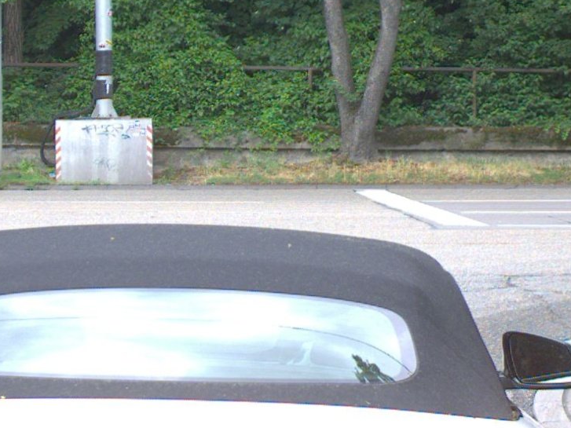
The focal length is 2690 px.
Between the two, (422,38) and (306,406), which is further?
(422,38)

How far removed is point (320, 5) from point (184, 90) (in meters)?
3.17

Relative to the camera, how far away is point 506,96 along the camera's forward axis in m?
41.5

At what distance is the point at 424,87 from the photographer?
41282 mm

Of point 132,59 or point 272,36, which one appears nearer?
point 132,59

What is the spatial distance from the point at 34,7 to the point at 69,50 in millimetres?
953

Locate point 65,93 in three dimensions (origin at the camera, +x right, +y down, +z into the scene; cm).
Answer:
(-340, -185, 4146)

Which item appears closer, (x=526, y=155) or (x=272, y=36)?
(x=526, y=155)

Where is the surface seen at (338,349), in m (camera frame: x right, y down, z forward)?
(0.11, 0.27, 5.43)

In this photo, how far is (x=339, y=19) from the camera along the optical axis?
41.3 meters

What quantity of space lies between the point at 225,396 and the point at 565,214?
2733 cm

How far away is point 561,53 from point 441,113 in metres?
2.05

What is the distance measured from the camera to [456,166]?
131 feet

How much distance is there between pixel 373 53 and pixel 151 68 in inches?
134

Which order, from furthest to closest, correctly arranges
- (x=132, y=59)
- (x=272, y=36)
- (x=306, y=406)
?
(x=272, y=36), (x=132, y=59), (x=306, y=406)

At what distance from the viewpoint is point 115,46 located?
4114cm

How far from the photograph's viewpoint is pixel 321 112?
4109 cm

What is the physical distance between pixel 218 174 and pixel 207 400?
35.4 meters

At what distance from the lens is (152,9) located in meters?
41.1

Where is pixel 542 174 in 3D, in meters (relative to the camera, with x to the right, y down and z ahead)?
(3.78, -0.58, 39.71)

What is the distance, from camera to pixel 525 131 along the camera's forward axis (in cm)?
4095

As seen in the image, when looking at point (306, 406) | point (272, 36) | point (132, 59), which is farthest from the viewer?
point (272, 36)

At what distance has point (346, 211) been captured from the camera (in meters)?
32.9
